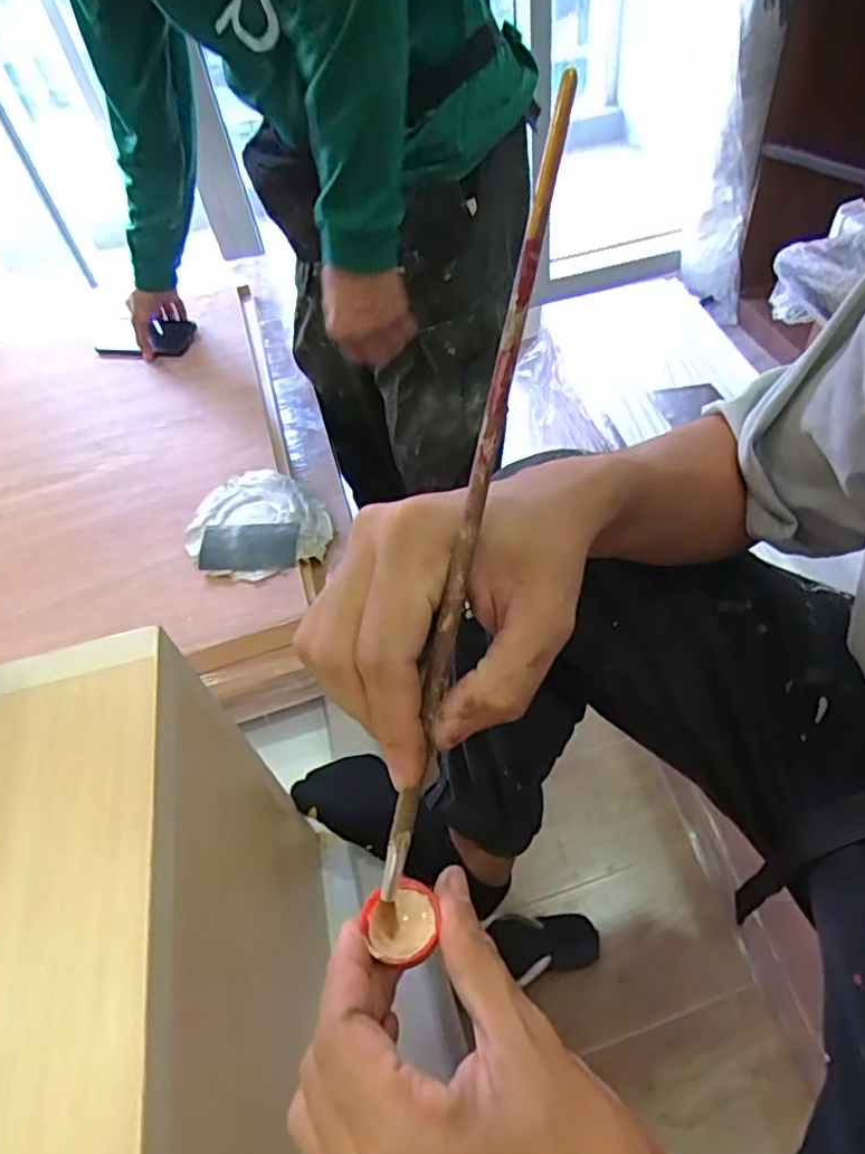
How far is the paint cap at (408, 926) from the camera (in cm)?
25.9
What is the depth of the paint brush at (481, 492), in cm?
22.8
